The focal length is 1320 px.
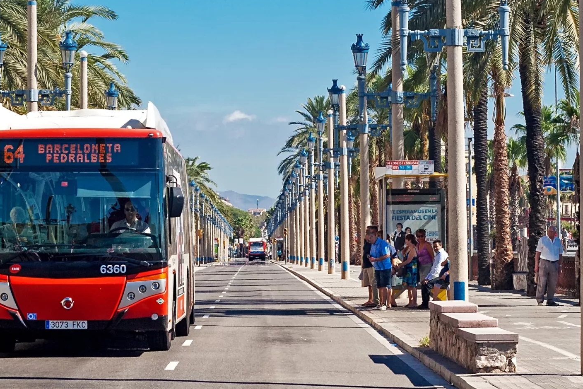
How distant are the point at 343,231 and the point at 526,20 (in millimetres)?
26390

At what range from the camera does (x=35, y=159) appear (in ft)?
62.0

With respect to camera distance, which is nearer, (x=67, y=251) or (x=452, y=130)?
(x=67, y=251)

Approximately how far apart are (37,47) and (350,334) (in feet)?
79.3

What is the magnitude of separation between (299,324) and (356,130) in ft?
82.7

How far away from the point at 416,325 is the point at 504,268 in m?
16.6

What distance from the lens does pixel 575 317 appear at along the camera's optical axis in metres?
26.9

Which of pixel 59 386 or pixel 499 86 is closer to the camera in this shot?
pixel 59 386

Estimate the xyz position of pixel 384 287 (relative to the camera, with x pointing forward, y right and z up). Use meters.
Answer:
(30.84, 2.16, -2.16)

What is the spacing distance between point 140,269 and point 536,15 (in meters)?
17.3

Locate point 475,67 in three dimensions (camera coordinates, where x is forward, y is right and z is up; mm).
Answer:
(36624, 5096, 3524)

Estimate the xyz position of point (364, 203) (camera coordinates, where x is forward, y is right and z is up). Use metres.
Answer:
(48.99, 2.69, -0.33)

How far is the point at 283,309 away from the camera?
33548 mm

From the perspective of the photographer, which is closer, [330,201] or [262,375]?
[262,375]

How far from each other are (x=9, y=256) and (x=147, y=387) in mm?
4498

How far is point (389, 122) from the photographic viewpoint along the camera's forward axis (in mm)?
73869

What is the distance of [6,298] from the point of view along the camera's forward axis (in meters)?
18.4

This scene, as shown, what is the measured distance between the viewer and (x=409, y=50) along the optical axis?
39.4 metres

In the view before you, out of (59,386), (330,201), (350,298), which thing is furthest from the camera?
(330,201)

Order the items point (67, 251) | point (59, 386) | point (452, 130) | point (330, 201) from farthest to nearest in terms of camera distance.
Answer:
1. point (330, 201)
2. point (452, 130)
3. point (67, 251)
4. point (59, 386)

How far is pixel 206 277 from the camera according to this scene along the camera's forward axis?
7413 centimetres

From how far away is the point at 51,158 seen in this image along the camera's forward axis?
18.9 m

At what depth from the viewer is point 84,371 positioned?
16.9 meters
